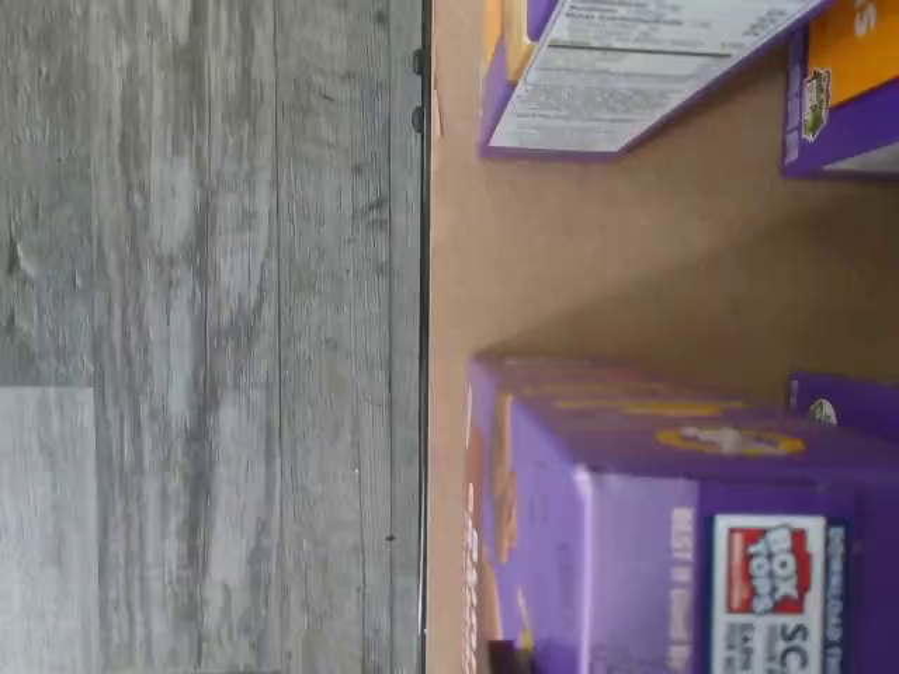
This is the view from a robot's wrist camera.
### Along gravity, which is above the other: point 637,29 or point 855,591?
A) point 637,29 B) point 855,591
B)

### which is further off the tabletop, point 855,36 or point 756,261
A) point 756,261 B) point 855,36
B)

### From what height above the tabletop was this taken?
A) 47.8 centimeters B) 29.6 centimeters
B)

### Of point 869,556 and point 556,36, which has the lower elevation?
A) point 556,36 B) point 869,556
A)

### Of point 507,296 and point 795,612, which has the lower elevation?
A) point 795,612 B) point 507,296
B)

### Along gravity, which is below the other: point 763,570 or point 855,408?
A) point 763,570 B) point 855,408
B)

